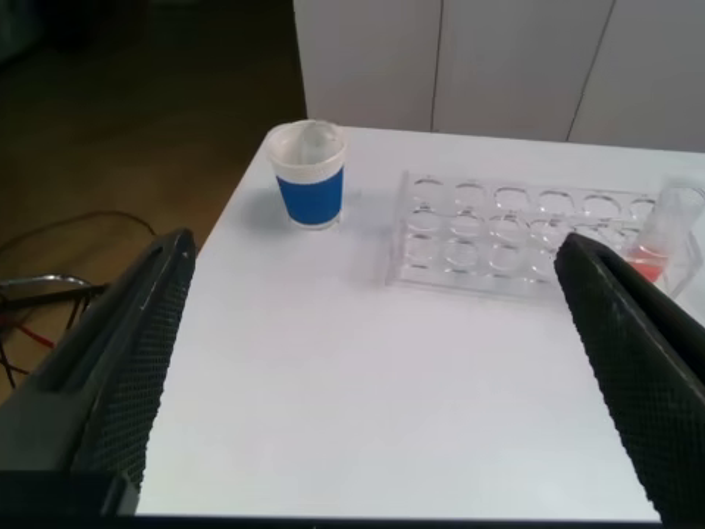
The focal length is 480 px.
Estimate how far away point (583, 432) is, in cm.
34.6
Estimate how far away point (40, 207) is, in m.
1.823
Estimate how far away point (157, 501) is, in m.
0.343
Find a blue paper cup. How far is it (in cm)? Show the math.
Location: (304, 144)
Opposite edges: (306, 121), (306, 228)
Size in the image = 228 − 121 = 107 px
Actual size ≈ 10.9 cm
Depth = focal length × actual size ÷ size in the image = 480 × 10.9 ÷ 107 = 48.9 cm
